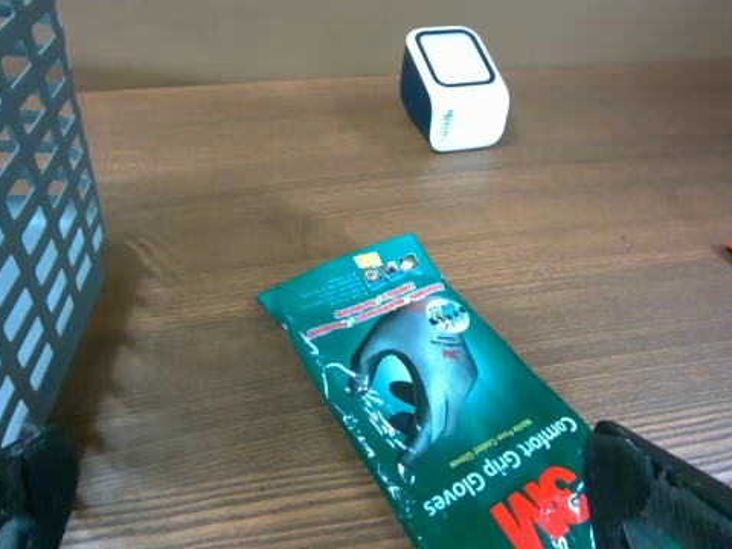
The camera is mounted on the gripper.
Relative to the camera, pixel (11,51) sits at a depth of 20.3 centimeters.
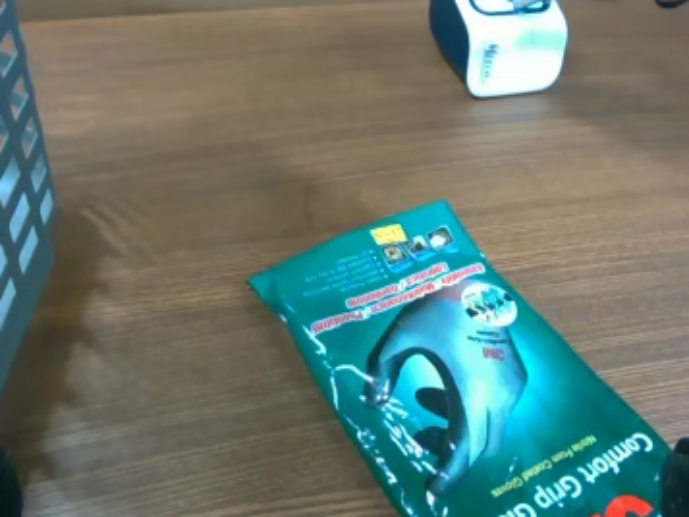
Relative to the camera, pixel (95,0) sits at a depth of 59.5 centimeters.
